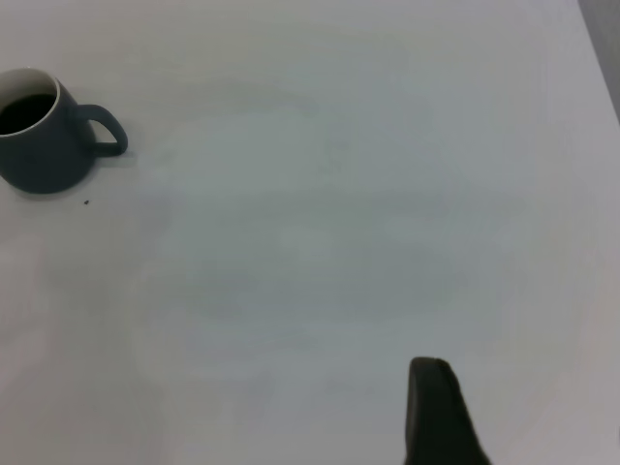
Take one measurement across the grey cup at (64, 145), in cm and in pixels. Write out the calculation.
Real size ≈ 10.1 cm
Opposite edges: (64, 86), (64, 190)
Size in pixels = 190 - 86 = 104 px
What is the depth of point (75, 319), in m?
0.508
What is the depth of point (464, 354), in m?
0.492
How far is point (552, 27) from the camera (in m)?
0.677
